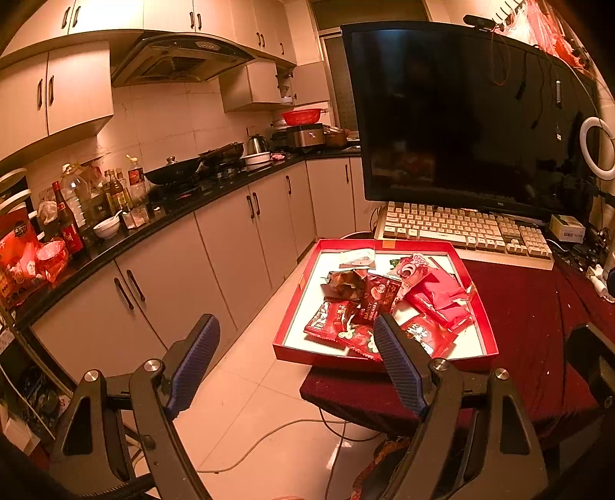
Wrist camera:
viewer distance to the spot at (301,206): 173.0 centimetres
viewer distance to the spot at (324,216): 193.4 centimetres
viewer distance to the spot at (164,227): 75.6 centimetres
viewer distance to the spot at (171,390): 6.0 centimetres
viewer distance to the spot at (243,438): 71.5 centimetres
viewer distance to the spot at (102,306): 54.5 centimetres
